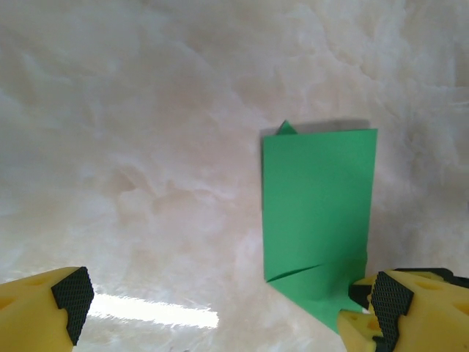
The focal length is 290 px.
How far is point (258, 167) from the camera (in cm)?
17.8
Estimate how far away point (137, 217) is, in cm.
14.9
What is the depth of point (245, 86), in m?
0.166
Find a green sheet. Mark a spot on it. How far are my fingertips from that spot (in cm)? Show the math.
Where the fingertips would meet: pixel (232, 283), depth ≈ 9.4 cm
Green sheet: pixel (316, 175), depth ≈ 19.9 cm
Forward = object depth - fingertip depth = 19.9 - 9.4 = 10.5 cm
Right of the fingertips ≈ 5.9 cm
Down from the fingertips ≈ -3.6 cm
Distance = sqrt(forward^2 + right^2 + down^2) = sqrt(10.5^2 + 5.9^2 + (-3.6)^2) = 12.6 cm
